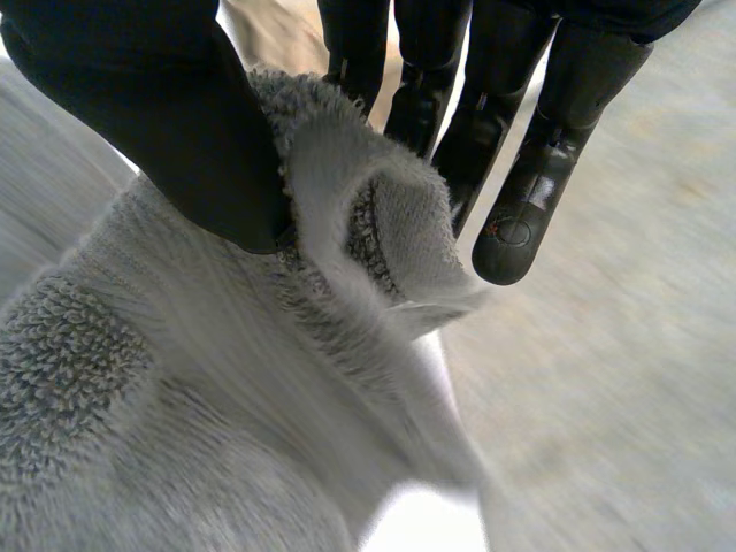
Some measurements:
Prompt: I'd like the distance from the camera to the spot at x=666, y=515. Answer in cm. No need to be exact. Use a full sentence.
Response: The depth of the spot at x=666, y=515 is 47 centimetres.

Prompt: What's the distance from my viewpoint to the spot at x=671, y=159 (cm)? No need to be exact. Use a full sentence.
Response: The distance between the lens and the spot at x=671, y=159 is 64 centimetres.

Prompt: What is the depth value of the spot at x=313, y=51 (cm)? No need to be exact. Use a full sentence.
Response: The distance from the camera to the spot at x=313, y=51 is 57 centimetres.

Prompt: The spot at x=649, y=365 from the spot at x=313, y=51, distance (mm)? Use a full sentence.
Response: Taking depth into account, the spot at x=649, y=365 and the spot at x=313, y=51 are 568 millimetres apart.

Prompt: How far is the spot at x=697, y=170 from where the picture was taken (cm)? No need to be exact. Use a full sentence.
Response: The depth of the spot at x=697, y=170 is 62 centimetres.

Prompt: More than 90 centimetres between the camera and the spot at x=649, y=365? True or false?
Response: False

